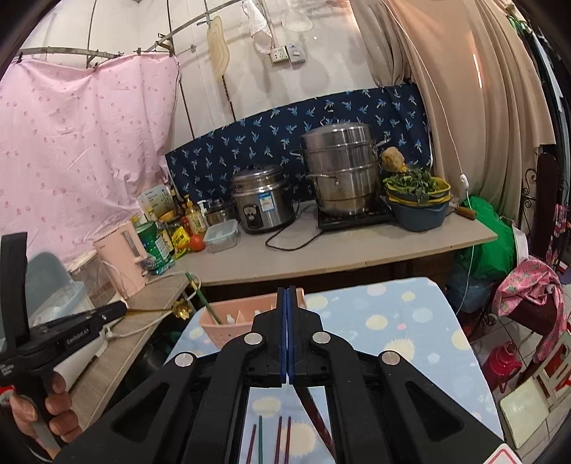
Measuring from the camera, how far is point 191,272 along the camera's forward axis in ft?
2.523

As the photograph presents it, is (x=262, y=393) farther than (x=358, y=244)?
No

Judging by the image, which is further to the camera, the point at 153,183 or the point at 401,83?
the point at 153,183

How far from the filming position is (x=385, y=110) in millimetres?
860

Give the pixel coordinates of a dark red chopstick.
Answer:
(314, 403)

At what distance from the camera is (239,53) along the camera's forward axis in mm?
899

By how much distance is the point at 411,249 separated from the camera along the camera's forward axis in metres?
0.572

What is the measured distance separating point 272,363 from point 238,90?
131.2cm

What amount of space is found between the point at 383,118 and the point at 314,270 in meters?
0.828

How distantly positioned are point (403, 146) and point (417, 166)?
0.114 metres

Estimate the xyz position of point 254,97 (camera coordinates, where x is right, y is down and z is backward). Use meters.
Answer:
(-0.178, -0.781, -1.021)

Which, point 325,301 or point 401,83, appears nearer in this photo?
point 325,301

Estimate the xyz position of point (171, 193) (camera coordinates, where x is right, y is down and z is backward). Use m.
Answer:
(-0.612, -0.248, -1.043)

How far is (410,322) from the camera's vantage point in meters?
0.383

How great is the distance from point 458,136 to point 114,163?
1615 mm

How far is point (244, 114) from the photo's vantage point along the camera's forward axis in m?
1.068

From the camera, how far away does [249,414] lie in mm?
292

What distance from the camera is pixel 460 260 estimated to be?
685mm
